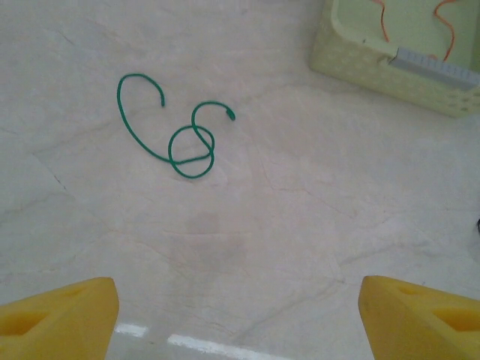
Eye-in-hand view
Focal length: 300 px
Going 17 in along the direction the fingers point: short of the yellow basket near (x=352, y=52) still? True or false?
False.
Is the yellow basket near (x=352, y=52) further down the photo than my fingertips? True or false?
False.
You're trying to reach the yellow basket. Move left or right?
right
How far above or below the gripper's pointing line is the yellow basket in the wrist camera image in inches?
2.4 up
